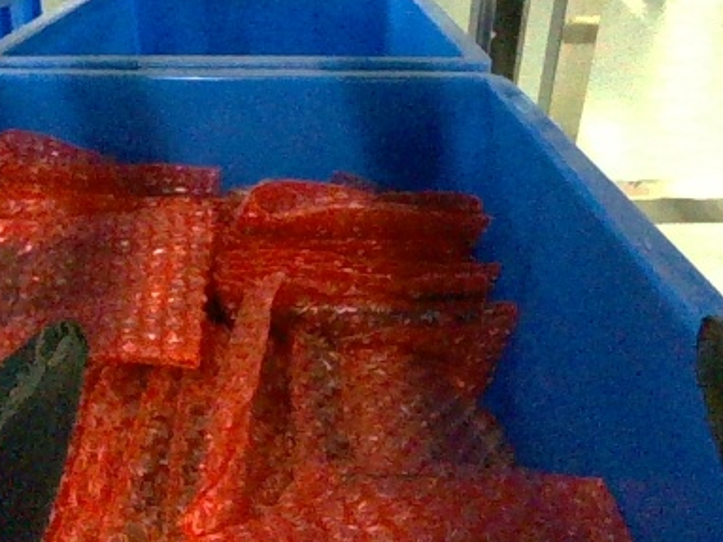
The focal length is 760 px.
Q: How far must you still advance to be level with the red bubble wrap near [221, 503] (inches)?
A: 3.4
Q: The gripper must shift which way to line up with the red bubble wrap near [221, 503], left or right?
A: left
